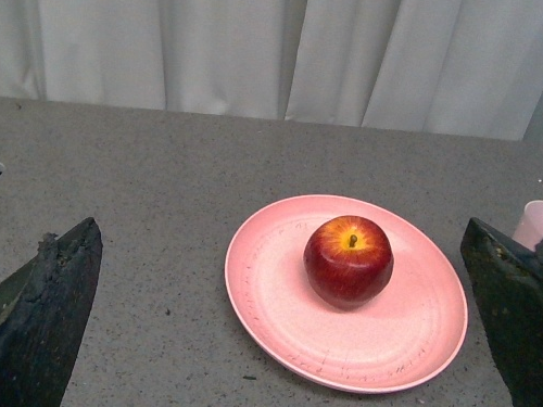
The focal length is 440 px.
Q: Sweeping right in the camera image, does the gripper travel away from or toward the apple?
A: Toward
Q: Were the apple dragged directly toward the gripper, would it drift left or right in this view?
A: Left
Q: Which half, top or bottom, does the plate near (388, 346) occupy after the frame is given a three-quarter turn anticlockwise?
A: Bottom
